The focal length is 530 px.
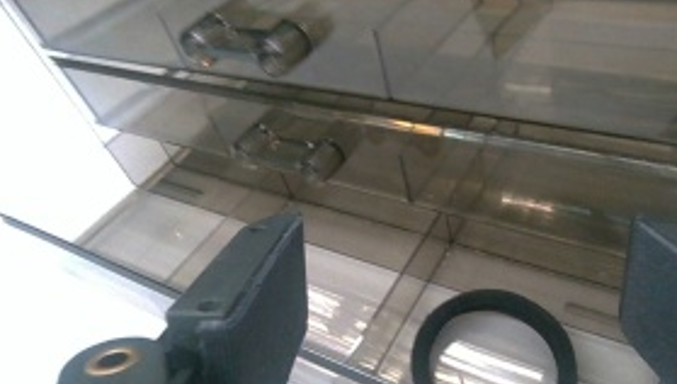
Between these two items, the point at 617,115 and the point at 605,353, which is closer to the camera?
the point at 617,115

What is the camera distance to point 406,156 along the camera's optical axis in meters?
0.137

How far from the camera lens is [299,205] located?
0.699 ft

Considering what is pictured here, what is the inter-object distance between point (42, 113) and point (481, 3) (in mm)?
318

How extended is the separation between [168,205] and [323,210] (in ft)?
0.235

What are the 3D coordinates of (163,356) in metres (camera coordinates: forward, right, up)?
(0.063, -0.020, -0.019)

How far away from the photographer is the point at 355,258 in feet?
0.607

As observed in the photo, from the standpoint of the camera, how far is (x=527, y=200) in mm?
123

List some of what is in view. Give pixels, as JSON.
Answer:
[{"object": "black ring", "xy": [423, 365]}]

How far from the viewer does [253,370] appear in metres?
0.071

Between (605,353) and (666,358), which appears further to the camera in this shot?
(605,353)

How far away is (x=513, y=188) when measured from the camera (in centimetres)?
12.3

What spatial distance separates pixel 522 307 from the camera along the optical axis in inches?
5.71

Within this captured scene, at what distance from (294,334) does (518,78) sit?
6.5 cm

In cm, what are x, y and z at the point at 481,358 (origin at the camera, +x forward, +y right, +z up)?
(14.4, 4.1, -4.7)

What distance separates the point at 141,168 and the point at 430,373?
163 millimetres

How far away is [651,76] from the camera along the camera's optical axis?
8.7 centimetres

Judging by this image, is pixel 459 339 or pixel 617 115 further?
pixel 459 339
